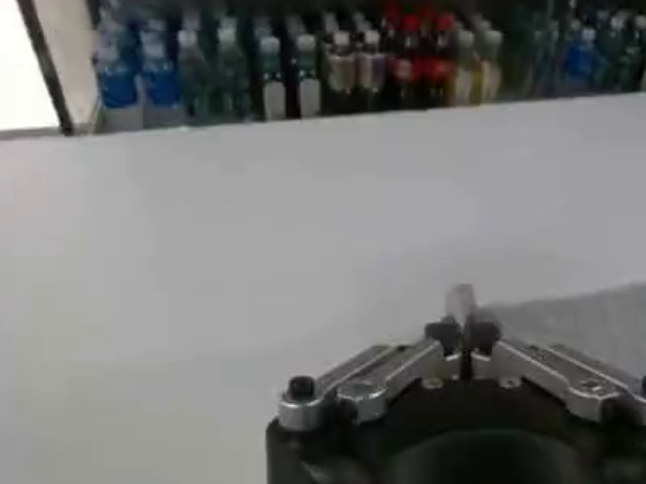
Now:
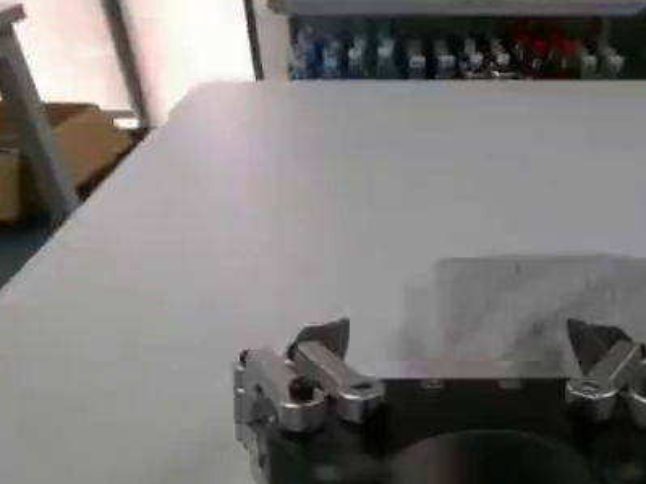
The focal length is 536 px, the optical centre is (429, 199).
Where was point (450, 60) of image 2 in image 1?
[310, 41]
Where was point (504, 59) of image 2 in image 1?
[373, 37]
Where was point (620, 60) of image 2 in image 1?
[499, 36]
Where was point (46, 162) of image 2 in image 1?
out of view
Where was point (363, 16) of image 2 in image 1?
out of view
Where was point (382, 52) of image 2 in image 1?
[223, 36]
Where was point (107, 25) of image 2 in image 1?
out of view
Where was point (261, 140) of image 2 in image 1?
[95, 288]
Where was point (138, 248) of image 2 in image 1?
out of view
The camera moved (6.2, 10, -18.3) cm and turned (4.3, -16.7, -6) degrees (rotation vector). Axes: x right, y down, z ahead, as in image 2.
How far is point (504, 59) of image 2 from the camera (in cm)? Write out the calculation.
In image 1: (373, 37)
Lens distortion: small
Corrected for the turn = (373, 37) rotated by (-4.3, 16.7, 6) degrees = (545, 81)
Disparity in x = 545 - 504 = 41 px
Pixels from centre = 545 - 429 = 116 px
Depth = (focal length · move right - pixels from centre · move ahead) / disparity = (536 · 6.2 - 116 · (-18.3)) / 41 = (3323.2 - (-2122.8)) / 41 = 5446 / 41 = 132.8 cm
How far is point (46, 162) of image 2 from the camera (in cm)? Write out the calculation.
In image 1: out of view, so can't triangulate
Estimated depth ≈ 98.8 cm
